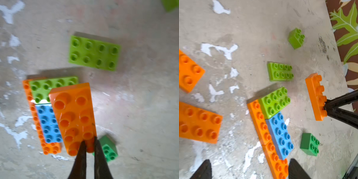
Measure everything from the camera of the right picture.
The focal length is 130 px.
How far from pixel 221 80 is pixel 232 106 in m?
0.038

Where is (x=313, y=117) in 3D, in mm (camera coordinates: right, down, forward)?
(108, 64, 343)

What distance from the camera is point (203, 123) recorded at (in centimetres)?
13.8

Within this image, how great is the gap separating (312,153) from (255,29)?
25.2cm

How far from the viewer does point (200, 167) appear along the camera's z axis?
0.077m

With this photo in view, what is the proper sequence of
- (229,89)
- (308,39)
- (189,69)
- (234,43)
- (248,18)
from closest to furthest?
(189,69) < (229,89) < (234,43) < (248,18) < (308,39)

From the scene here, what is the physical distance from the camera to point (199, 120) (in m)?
0.135

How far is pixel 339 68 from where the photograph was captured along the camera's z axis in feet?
1.849

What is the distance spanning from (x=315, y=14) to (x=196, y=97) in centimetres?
49.7

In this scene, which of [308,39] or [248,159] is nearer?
[248,159]

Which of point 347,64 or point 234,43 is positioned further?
point 347,64

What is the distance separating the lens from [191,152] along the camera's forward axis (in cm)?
13.3

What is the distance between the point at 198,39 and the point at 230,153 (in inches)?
5.74

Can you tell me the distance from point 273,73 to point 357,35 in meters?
0.548

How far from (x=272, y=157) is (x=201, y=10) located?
0.226m

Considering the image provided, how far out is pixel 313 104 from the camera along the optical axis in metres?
0.211

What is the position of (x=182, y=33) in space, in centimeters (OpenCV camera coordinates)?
(-10.6, -6.4, 15.0)

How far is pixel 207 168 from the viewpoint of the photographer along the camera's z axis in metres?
0.081

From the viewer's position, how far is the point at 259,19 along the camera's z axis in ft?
0.868

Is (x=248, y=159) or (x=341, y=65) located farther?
(x=341, y=65)

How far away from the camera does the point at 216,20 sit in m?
0.190

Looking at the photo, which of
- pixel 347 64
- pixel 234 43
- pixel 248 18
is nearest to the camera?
pixel 234 43

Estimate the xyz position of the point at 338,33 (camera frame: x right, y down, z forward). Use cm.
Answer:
(31.5, -23.9, 66.4)
